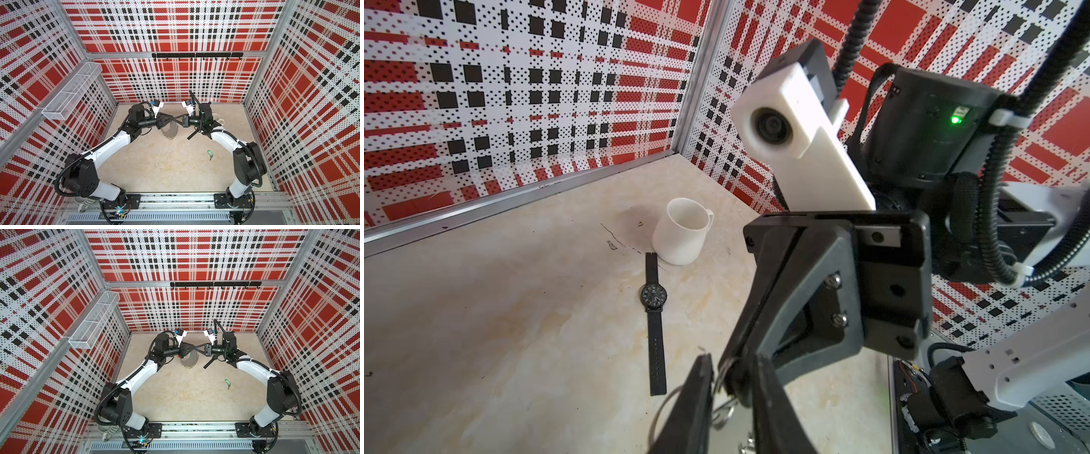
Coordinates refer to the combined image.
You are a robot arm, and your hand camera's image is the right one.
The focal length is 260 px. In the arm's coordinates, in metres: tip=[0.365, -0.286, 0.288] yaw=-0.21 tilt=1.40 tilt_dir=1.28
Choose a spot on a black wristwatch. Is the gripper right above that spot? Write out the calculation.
Black wristwatch: pixel (654, 294)
Where the gripper would land: (726, 376)
Error right in the image ≈ -0.020 m
Error up in the image ≈ 0.218 m
Image right, in the arm's axes = (cos(yaw), sin(yaw)) = (cos(-0.21), sin(-0.21)) = (0.978, -0.208)
Image up, in the arm's axes = (-sin(yaw), cos(yaw)) = (0.208, 0.978)
Move = error right × image right + error up × image up = -0.020 × (0.978, -0.208) + 0.218 × (0.208, 0.978) = (0.026, 0.217) m
New position = tip + move = (0.365, -0.286) + (0.026, 0.217) = (0.391, -0.069) m
Length of the move = √(0.026² + 0.217²) = 0.219 m
Lined up (within 0.02 m)? 0.219 ≥ 0.02, so no
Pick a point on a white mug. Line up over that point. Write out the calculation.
White mug: pixel (682, 231)
Where the gripper would land: (726, 376)
Error right in the image ≈ -0.005 m
Error up in the image ≈ 0.287 m
Image right, in the arm's axes = (cos(yaw), sin(yaw)) = (cos(-0.21), sin(-0.21)) = (0.978, -0.208)
Image up, in the arm's axes = (-sin(yaw), cos(yaw)) = (0.208, 0.978)
Move = error right × image right + error up × image up = -0.005 × (0.978, -0.208) + 0.287 × (0.208, 0.978) = (0.055, 0.282) m
New position = tip + move = (0.365, -0.286) + (0.055, 0.282) = (0.420, -0.004) m
Length of the move = √(0.055² + 0.282²) = 0.287 m
Lined up already (within 0.02 m)? 0.287 ≥ 0.02, so no
